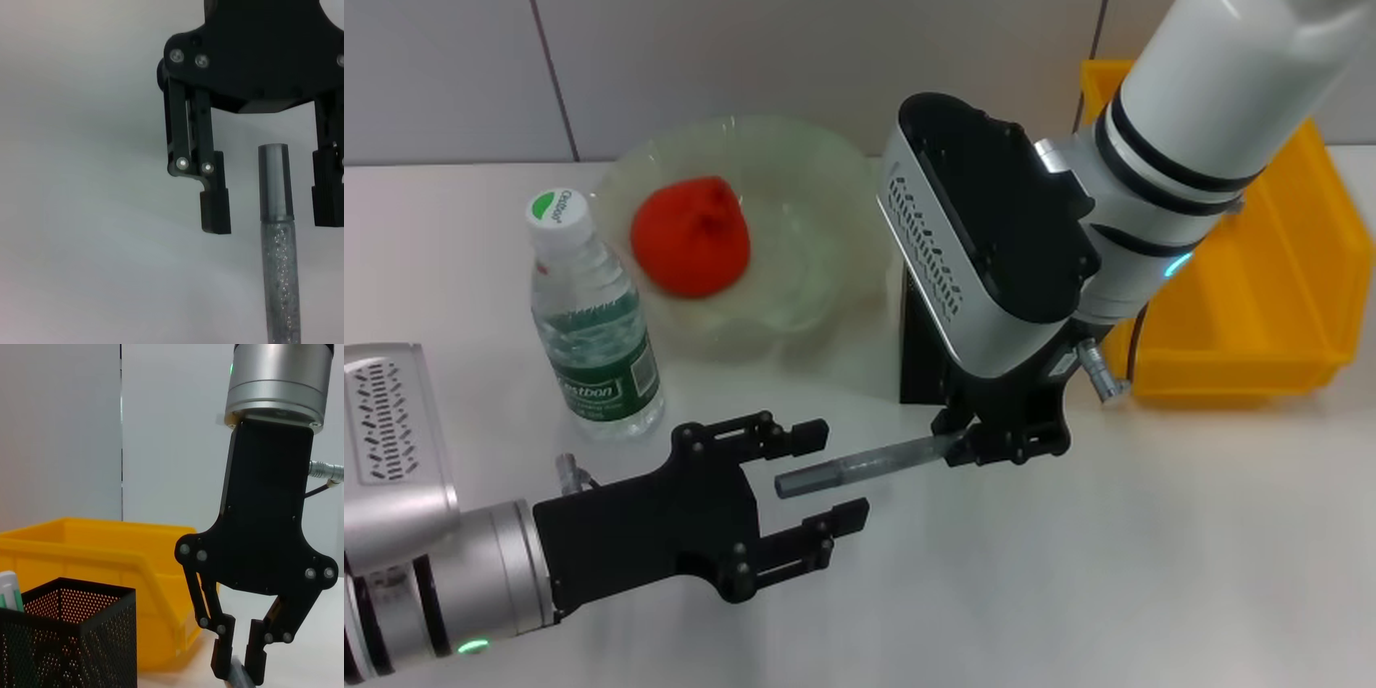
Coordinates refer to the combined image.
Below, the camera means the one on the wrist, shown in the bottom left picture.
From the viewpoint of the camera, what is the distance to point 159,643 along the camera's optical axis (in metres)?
0.40

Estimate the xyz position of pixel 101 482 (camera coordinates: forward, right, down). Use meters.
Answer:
(0.787, -0.128, -0.062)

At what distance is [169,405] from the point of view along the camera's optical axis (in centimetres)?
81.9

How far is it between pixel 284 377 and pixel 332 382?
2.001 ft

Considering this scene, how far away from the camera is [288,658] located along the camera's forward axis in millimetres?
457

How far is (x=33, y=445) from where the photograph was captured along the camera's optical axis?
60.0 cm

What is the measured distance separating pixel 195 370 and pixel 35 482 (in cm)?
37.1

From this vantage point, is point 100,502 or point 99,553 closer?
point 99,553

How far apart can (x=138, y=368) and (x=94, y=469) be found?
215 mm

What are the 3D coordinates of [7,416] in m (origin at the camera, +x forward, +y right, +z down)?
(0.547, -0.206, -0.126)

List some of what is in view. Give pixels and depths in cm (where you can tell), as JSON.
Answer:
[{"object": "art knife", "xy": [7, 592], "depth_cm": 28.5}, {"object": "black mesh pen holder", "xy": [64, 637]}]

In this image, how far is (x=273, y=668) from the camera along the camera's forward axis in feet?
1.43

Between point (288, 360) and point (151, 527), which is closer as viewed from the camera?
point (288, 360)

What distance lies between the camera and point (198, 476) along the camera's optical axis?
82.8cm

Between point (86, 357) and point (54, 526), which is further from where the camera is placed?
point (86, 357)

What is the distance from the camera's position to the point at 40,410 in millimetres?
610

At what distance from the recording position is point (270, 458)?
0.22 meters

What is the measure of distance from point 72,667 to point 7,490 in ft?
1.14
